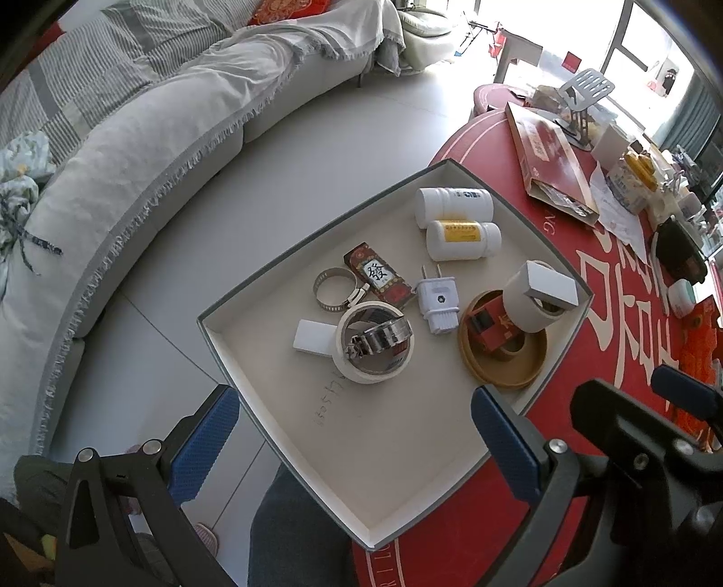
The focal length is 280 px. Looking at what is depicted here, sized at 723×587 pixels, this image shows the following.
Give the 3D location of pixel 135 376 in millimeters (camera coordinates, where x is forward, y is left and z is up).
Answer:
(601, 631, -195)

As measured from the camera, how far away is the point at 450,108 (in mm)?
1143

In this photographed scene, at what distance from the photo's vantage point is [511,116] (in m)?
0.34

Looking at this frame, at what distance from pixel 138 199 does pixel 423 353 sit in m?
0.66

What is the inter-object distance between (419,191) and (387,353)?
0.484 ft

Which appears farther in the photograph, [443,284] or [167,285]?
[167,285]

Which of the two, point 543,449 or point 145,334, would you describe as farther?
point 145,334

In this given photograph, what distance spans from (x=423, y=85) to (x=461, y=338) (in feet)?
5.81

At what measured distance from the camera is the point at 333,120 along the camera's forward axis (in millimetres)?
1030

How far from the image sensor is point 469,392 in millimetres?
192

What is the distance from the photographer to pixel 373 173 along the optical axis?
2.949 ft

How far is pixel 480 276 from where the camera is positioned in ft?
0.75

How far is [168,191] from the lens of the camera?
0.52 metres

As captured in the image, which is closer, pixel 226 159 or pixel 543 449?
pixel 543 449

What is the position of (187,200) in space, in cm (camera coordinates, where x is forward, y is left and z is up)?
(64.9, 47.7, 31.0)

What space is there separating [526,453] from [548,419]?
0.18 metres

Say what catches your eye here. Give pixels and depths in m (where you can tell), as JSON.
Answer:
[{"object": "red mahjong-print box", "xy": [377, 275], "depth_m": 0.217}, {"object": "shallow grey-edged tray", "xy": [406, 451], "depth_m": 0.177}, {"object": "grey sofa", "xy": [135, 135]}, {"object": "white box", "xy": [548, 286], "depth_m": 0.153}, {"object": "metal hose clamp", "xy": [332, 289], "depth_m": 0.224}, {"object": "brown lid", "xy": [502, 352], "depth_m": 0.187}]

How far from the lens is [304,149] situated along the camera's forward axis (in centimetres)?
94.0
